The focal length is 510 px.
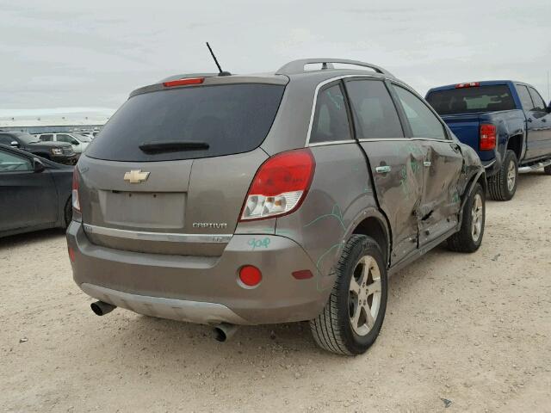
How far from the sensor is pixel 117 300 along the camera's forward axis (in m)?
2.79

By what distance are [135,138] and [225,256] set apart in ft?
3.06

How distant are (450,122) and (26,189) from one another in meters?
5.99

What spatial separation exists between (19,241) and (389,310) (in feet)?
17.2

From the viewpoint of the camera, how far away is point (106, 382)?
2.93 m

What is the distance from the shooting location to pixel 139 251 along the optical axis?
2.73 metres

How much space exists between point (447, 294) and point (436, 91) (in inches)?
242

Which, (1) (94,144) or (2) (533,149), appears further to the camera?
(2) (533,149)

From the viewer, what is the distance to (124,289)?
9.05 feet

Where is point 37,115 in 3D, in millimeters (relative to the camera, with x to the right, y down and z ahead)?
(-29779, -11363, 63781)

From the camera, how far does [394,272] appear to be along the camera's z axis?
3.56m

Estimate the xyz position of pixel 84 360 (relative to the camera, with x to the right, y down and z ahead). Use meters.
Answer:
(-1.20, 0.97, 3.20)

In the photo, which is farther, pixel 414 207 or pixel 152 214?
pixel 414 207

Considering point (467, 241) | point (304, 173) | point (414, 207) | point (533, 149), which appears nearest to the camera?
point (304, 173)

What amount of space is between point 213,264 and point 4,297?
9.50 feet

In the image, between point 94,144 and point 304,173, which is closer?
point 304,173

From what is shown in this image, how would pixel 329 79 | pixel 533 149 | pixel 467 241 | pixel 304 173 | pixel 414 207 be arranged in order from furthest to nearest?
pixel 533 149, pixel 467 241, pixel 414 207, pixel 329 79, pixel 304 173

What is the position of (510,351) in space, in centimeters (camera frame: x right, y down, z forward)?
(141, 87, 305)

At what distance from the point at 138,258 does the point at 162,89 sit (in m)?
1.07

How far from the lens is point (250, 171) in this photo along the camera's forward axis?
2.48 m

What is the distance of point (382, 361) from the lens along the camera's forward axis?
9.87ft

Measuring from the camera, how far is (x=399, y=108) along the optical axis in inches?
150

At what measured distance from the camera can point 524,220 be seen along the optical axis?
666 cm
